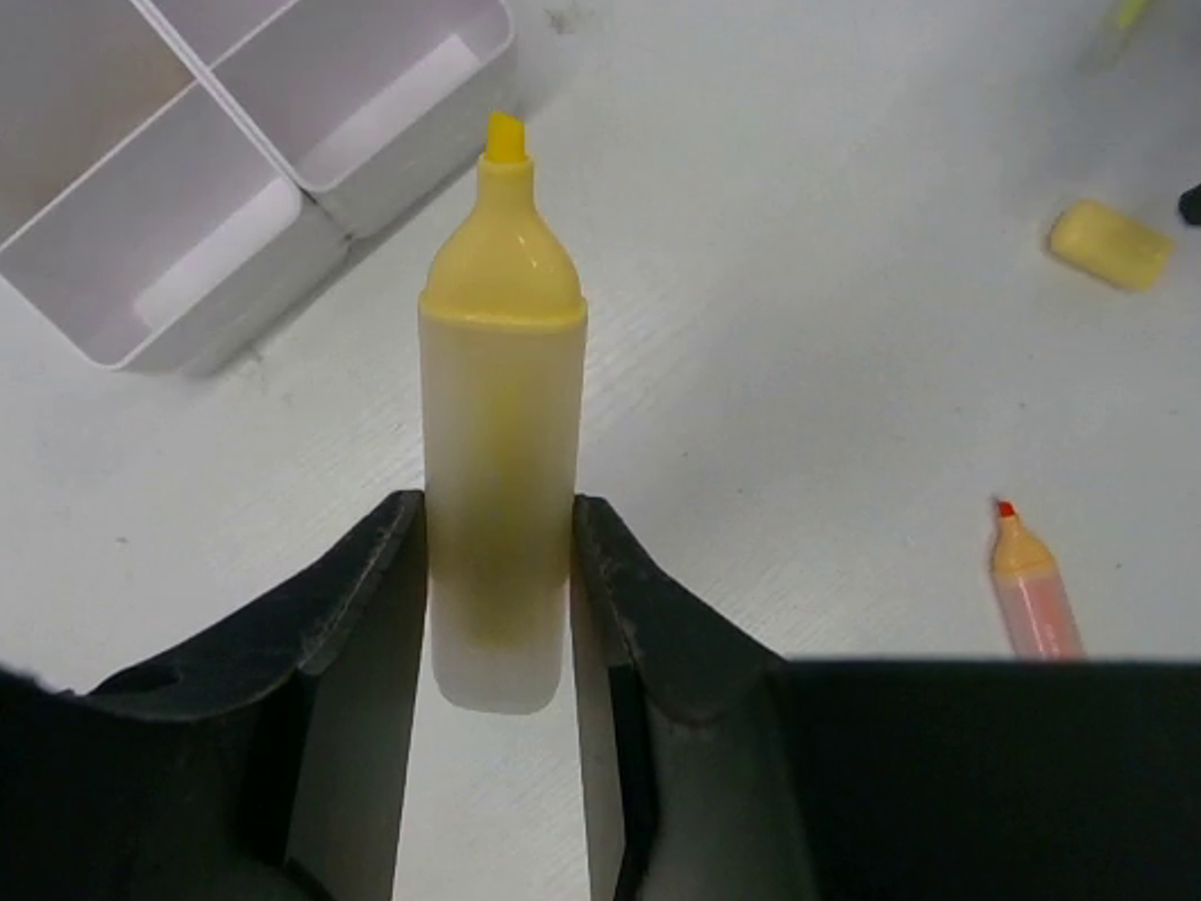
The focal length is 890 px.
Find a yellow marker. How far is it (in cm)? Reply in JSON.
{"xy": [505, 312], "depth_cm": 11.8}
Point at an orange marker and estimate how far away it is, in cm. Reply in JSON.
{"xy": [1025, 568], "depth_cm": 34.4}
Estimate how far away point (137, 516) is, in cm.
37.3
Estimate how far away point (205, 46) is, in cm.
33.8
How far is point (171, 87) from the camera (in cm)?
36.3
